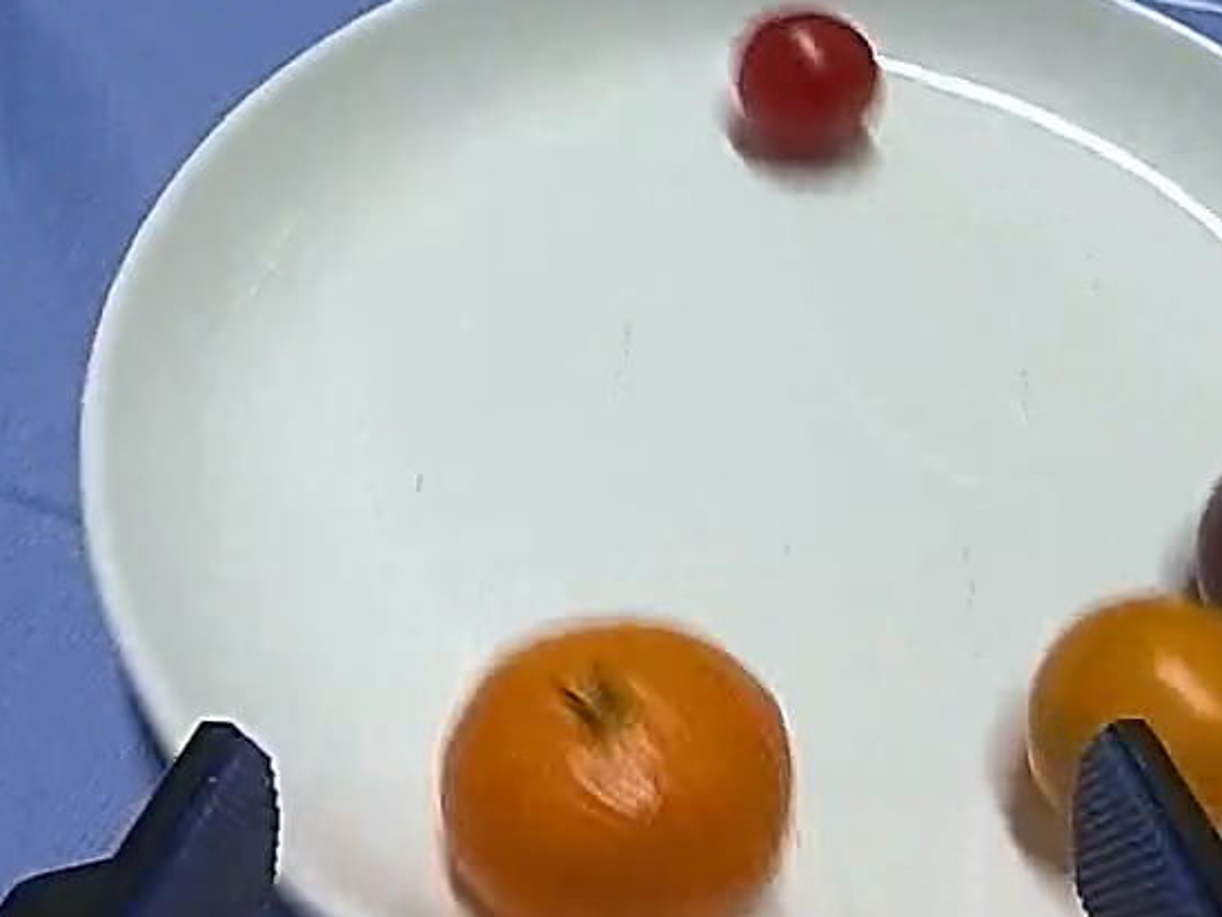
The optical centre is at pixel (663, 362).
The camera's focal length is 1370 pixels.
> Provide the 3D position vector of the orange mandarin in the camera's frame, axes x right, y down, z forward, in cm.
(-0.7, 5.2, 15.7)
